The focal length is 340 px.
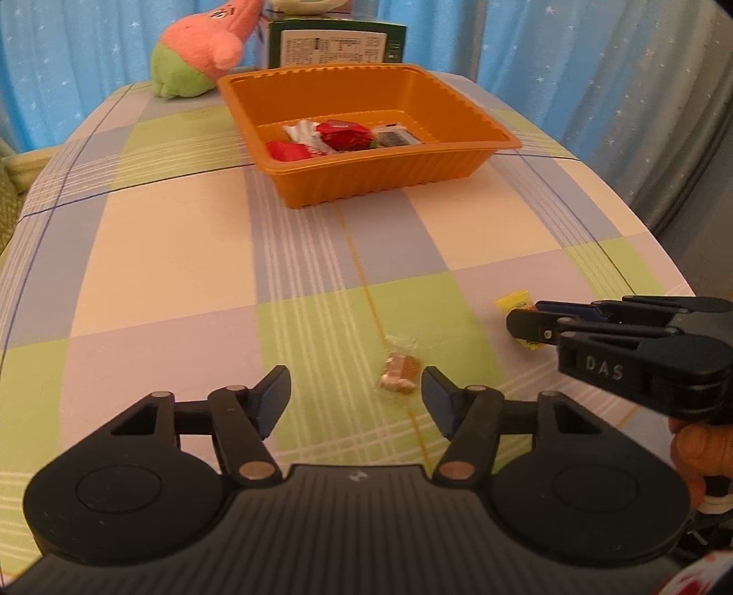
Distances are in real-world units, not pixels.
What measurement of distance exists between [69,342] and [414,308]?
252 millimetres

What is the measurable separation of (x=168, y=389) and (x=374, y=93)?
413 mm

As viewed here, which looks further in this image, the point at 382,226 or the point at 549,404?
the point at 382,226

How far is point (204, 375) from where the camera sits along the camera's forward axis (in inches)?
7.26

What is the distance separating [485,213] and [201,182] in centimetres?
28.1

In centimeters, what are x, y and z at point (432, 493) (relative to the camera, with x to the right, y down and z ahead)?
(1.3, 3.7, 5.3)

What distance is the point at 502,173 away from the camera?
38.2cm

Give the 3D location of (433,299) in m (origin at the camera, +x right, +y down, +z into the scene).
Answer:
(0.055, 0.007, 0.244)

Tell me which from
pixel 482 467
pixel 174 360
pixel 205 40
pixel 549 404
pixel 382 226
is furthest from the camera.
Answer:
pixel 205 40

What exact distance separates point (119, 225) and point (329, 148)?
0.207m

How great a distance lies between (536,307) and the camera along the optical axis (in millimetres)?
208

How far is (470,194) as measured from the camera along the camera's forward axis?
33.8 centimetres

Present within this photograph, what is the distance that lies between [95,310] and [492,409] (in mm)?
255

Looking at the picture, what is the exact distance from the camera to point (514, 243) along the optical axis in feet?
0.978

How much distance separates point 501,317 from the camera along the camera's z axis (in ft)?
0.790

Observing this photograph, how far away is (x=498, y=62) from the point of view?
0.711 meters

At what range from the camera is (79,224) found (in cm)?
24.2

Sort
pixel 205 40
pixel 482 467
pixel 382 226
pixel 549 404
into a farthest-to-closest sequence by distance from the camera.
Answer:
pixel 205 40 → pixel 382 226 → pixel 549 404 → pixel 482 467

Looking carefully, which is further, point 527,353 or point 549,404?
point 527,353

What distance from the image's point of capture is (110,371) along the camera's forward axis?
17.2 centimetres

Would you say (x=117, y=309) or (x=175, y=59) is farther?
(x=175, y=59)

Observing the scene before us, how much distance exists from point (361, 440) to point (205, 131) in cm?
38.5

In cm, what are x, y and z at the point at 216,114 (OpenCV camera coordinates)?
(-19.2, -23.7, 39.0)
